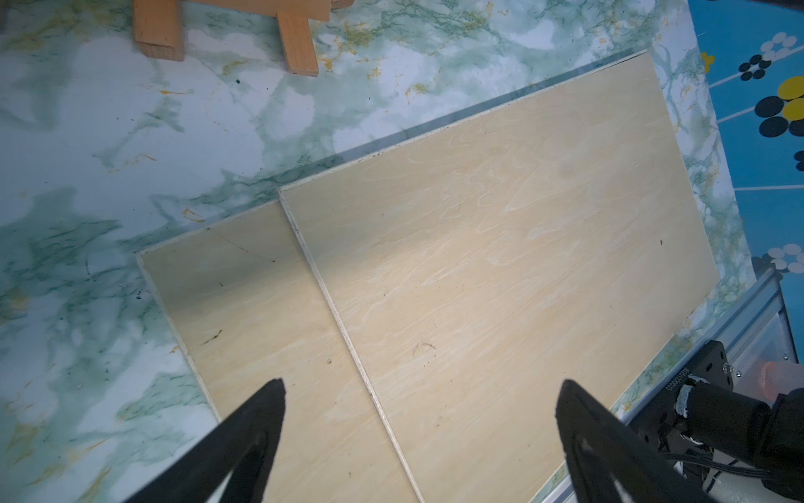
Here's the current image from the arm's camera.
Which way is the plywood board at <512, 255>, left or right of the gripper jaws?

right

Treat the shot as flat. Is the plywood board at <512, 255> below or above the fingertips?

above

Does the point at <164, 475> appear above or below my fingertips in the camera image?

below

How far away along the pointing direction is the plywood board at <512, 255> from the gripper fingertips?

15.9 cm

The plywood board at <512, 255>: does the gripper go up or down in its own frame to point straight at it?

down

